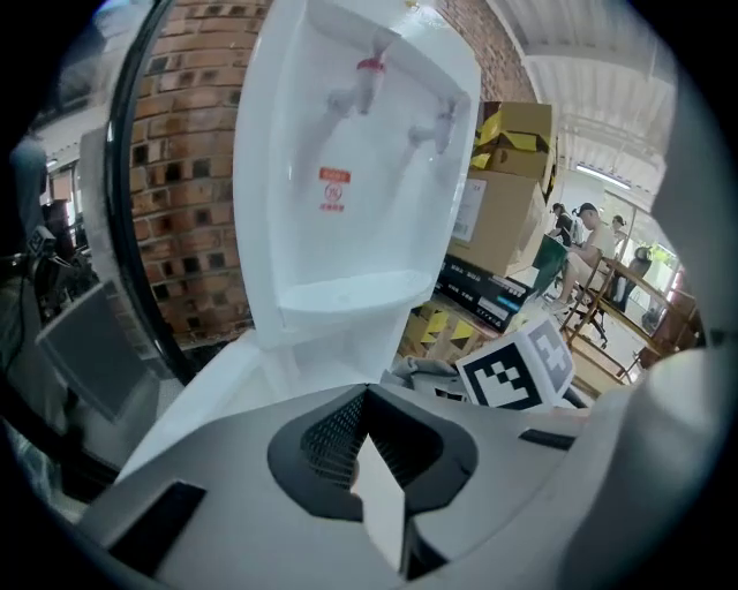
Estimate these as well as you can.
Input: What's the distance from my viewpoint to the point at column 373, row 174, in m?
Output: around 0.179 metres
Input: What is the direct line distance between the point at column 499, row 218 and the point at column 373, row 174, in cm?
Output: around 30.9 centimetres
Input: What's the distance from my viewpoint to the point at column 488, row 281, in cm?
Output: around 41.9 centimetres
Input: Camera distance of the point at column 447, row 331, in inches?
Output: around 19.6 inches
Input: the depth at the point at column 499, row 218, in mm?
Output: around 310 millimetres
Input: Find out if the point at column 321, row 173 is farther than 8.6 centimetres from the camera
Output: yes
